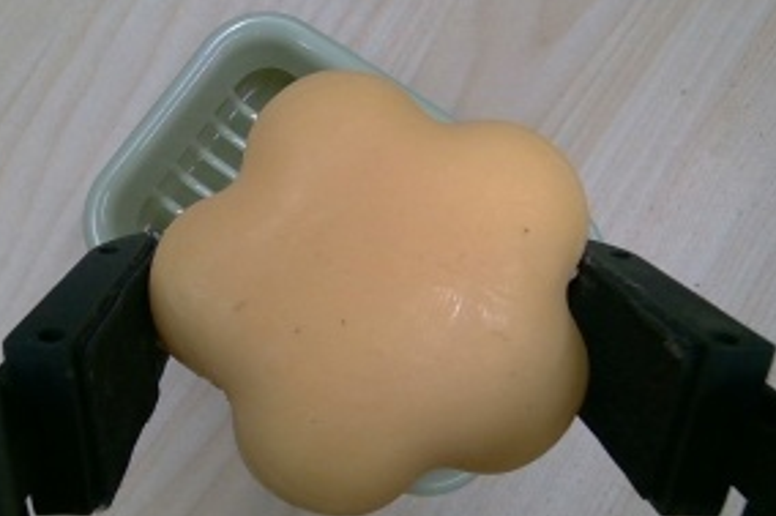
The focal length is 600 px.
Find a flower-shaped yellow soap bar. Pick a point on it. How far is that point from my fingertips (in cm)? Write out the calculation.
Where the fingertips would meet: pixel (370, 286), depth ≈ 11.2 cm
Flower-shaped yellow soap bar: pixel (359, 279), depth ≈ 7.8 cm
Forward = object depth - fingertip depth = 7.8 - 11.2 = -3.4 cm
Right of the fingertips ≈ -0.4 cm
Down from the fingertips ≈ -0.1 cm
Total distance = √(forward² + right² + down²) = √((-3.4)² + (-0.4)² + (-0.1)²) = 3.4 cm
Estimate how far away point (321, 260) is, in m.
0.079
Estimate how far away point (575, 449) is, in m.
0.170
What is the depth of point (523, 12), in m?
0.189
